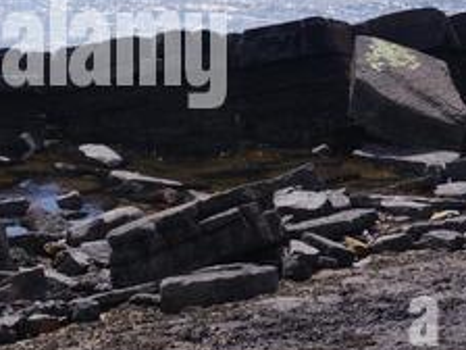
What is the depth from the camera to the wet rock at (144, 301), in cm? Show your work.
Opposite edges: (129, 300), (160, 300)
Real size parallel to the image plane ~ 30.1 cm
Size in the image = 160 - 129 = 31 px
Focal length ~ 1350 px
Depth = focal length * real size / size in the image = 1350 * 30.1 / 31 = 1310.8 cm
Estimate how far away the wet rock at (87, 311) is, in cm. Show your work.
Opposite edges: (69, 310), (102, 310)
Real size parallel to the image plane ~ 31.1 cm
Size in the image = 102 - 69 = 33 px
Depth = focal length * real size / size in the image = 1350 * 31.1 / 33 = 1272.3 cm
